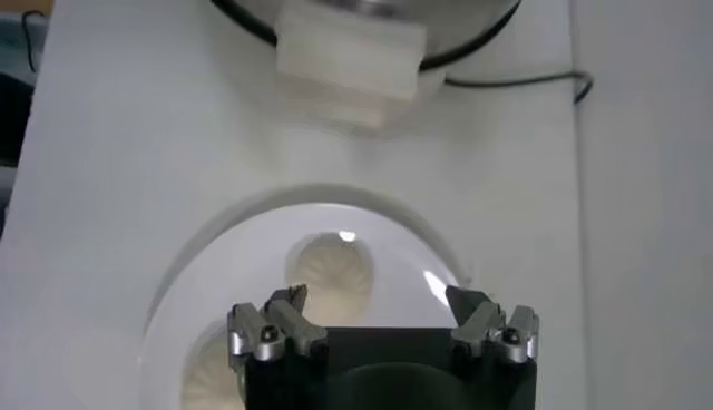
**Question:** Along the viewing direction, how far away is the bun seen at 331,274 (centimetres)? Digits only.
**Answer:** 33.9

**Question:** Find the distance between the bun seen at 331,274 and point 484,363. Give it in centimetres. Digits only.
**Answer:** 21.2

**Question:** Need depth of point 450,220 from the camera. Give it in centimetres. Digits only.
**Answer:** 37.4

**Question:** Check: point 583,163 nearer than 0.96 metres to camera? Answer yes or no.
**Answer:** Yes.

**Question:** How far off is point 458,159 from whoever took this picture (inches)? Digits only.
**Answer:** 15.2

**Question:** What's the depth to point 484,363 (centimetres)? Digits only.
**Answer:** 14.1

